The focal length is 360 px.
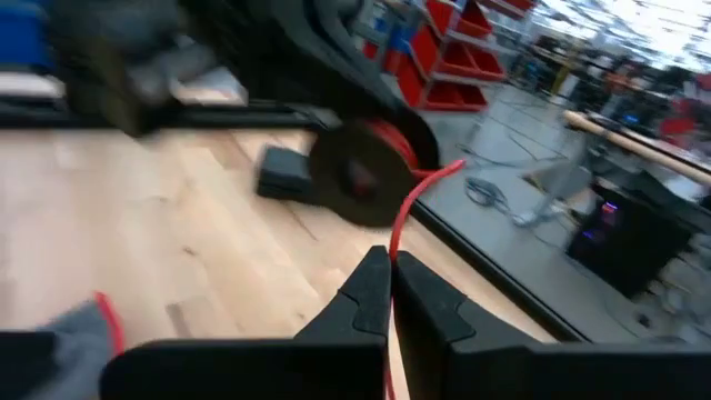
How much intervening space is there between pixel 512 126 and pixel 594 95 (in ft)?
2.953

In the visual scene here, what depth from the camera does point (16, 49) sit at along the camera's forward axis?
137.9 centimetres

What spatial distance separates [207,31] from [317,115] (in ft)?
1.849

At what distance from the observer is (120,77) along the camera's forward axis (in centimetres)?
12.9

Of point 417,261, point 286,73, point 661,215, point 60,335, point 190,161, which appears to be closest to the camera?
point 417,261

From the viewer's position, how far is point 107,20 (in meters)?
0.122

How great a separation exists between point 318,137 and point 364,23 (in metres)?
3.650

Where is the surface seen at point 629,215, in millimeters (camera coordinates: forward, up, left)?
(1986, -74, -1519)

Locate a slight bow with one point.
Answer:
(428, 182)

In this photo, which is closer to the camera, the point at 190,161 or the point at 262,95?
the point at 262,95

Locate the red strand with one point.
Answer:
(391, 255)

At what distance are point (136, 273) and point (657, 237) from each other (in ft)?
7.884

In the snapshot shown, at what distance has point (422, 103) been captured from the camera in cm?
301.7

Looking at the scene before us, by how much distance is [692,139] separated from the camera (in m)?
2.579

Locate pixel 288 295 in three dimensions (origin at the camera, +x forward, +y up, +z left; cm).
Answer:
(35.0, -9.1, 6.7)

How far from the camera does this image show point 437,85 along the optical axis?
3.086 metres

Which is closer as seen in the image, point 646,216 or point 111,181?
point 111,181

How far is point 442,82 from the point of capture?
3.103 metres

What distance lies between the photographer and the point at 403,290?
0.278 ft
